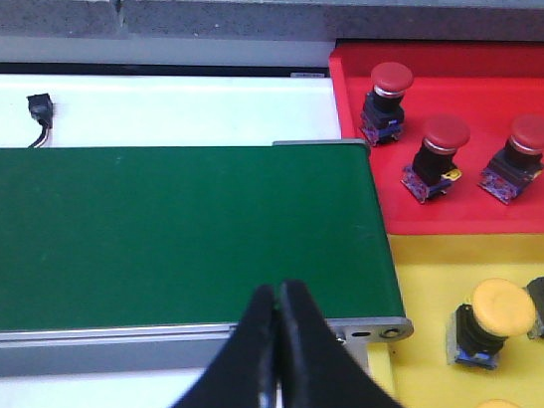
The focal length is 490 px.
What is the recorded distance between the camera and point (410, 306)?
38.2cm

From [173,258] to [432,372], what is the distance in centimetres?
19.8

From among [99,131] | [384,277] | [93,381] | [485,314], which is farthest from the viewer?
[99,131]

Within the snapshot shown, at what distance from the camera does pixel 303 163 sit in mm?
379

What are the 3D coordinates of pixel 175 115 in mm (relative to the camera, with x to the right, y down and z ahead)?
(-100, -91, 507)

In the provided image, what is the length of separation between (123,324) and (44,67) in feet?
1.198

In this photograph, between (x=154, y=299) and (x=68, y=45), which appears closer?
(x=154, y=299)

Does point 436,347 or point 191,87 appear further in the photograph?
point 191,87

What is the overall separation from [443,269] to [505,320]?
0.358 feet

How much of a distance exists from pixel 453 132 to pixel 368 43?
17.6cm

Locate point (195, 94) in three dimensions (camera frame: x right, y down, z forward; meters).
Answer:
(-0.083, -0.119, 0.530)

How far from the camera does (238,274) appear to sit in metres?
0.321

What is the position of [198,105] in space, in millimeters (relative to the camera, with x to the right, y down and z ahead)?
(-78, -104, 518)

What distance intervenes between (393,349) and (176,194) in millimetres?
194

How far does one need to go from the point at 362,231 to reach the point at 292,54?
269 mm

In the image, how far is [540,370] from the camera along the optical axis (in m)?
0.353

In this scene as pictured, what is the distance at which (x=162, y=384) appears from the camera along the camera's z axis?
1.133ft

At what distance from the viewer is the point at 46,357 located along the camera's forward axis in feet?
1.042

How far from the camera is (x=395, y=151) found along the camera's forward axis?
0.480 m

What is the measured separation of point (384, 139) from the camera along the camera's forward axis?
479 mm

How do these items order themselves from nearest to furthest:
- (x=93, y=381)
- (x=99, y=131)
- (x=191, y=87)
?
(x=93, y=381)
(x=99, y=131)
(x=191, y=87)

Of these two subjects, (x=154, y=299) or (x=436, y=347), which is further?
(x=436, y=347)

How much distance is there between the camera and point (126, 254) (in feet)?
1.074
